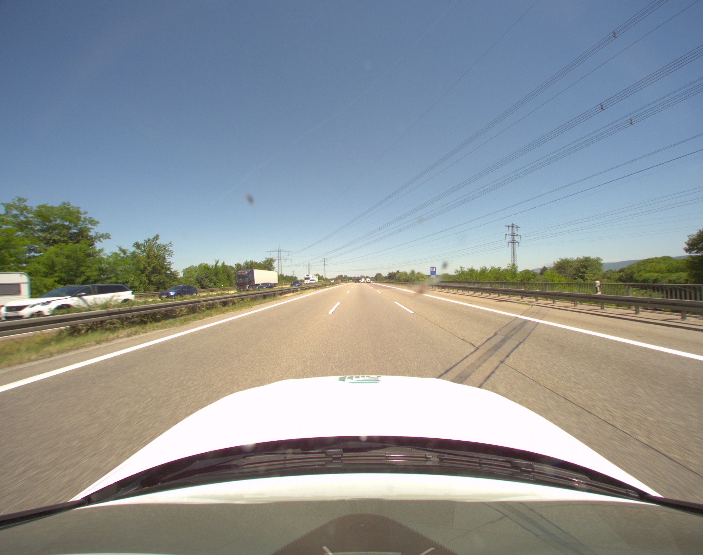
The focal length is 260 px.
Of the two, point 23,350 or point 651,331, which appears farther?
point 651,331

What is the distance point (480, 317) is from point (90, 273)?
124 ft

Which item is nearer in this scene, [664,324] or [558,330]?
[558,330]

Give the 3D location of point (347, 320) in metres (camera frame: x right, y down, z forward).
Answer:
(-0.34, 1.63, 9.70)

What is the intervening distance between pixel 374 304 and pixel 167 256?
40.3 meters

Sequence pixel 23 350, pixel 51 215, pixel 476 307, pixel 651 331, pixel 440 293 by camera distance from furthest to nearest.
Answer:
pixel 51 215 → pixel 440 293 → pixel 476 307 → pixel 651 331 → pixel 23 350

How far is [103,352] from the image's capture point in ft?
18.9

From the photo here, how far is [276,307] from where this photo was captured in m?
14.8

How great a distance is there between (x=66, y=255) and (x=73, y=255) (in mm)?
4930

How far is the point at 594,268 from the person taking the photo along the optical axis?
52.3 m

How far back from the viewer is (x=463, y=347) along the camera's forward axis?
222 inches

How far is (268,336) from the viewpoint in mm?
7102

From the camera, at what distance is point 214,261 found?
183 ft

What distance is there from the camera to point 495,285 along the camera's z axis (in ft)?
69.6

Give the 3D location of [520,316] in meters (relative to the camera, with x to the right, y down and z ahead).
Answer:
(6.48, 1.56, 10.37)

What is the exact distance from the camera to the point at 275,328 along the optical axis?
8207 mm

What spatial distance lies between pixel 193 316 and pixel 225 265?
54.7 metres

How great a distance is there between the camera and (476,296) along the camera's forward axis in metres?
20.5

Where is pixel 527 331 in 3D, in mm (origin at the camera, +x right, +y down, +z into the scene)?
(4698, 1503, 7211)

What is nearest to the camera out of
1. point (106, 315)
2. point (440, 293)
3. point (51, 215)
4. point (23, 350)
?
point (23, 350)

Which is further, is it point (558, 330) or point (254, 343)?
point (558, 330)

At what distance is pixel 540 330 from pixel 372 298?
14.3 meters

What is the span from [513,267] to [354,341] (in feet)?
81.0
